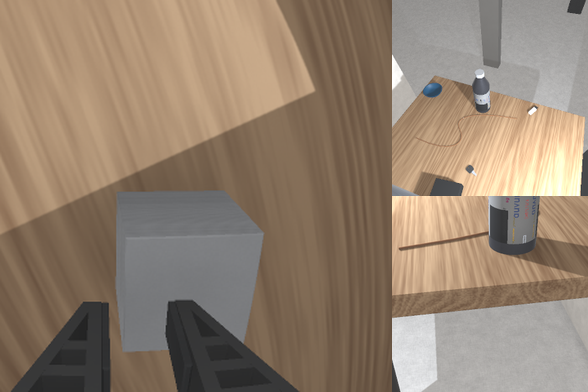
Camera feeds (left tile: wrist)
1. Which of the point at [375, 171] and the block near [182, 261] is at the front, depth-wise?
The block near [182, 261]
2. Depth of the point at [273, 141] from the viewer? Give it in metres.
0.160 metres
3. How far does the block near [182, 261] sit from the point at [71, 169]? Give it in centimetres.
5.6 centimetres
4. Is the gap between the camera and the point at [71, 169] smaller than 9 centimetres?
No
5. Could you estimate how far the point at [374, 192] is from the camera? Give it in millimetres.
181 millimetres
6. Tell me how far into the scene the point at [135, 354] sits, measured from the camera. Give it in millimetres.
179 millimetres
